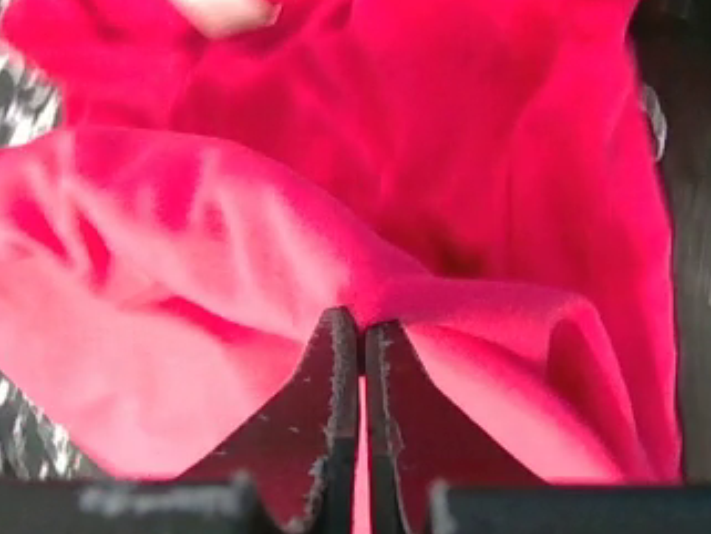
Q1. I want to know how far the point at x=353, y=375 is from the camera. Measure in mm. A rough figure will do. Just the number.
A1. 114

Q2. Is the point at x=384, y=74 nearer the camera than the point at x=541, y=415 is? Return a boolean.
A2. false

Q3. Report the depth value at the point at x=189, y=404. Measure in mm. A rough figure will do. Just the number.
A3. 230

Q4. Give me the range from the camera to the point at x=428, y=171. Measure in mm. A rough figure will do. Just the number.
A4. 244

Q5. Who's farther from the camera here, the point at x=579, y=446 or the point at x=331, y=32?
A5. point at x=331, y=32

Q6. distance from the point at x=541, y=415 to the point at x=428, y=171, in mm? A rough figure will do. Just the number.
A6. 87

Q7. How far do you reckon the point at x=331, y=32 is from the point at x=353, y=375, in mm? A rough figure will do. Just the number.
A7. 167

